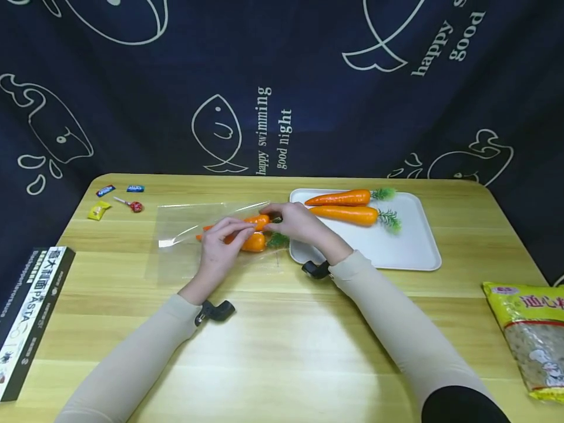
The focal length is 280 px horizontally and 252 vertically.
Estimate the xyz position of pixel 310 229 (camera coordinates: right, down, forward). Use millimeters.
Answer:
(49, 35, 491)

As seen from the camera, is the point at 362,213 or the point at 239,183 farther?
the point at 239,183

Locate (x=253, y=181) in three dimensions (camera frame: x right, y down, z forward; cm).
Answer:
(-7.2, -8.3, 69.0)

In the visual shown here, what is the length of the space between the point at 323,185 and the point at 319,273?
272 mm

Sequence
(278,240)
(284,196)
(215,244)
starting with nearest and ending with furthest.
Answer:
(215,244), (278,240), (284,196)

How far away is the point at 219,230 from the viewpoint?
1.583 ft

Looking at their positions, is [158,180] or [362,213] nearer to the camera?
[362,213]

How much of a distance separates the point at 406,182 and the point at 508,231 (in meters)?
0.236

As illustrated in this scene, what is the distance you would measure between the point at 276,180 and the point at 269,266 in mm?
252

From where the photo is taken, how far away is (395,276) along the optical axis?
0.562 m

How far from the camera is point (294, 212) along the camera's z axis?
0.522 meters

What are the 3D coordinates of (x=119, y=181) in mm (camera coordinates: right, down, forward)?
(-417, -85, 672)

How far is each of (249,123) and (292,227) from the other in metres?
0.257

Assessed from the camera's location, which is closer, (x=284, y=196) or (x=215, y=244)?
(x=215, y=244)

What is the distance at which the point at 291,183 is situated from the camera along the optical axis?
0.695 m

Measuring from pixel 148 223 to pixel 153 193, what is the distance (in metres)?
0.098

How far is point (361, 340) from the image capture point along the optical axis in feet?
1.606

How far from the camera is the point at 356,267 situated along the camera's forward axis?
0.442m

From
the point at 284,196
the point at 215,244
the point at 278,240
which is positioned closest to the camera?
the point at 215,244

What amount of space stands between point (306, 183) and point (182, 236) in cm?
32.8

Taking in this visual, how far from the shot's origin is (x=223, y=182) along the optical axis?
2.248 ft

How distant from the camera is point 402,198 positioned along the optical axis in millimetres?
666

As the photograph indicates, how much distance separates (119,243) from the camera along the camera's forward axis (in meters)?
0.569
